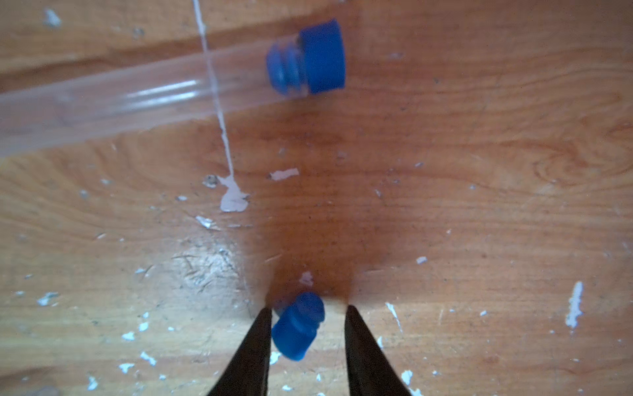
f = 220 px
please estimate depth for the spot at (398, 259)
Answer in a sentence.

The camera sees the spot at (398, 259) at a depth of 9.7 cm.

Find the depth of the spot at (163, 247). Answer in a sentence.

The range from the camera to the spot at (163, 247) is 8.7 cm.

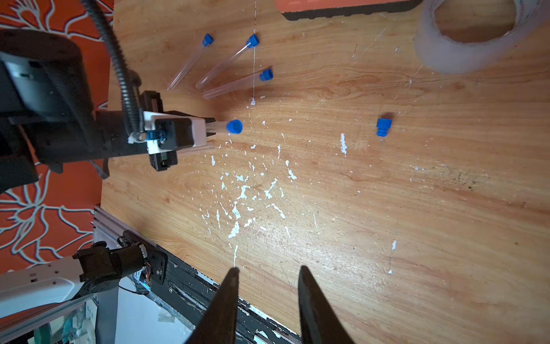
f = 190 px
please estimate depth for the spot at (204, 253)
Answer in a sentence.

The camera sees the spot at (204, 253) at a depth of 41.5 cm.

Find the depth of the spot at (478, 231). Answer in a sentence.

The range from the camera to the spot at (478, 231) is 21.3 cm.

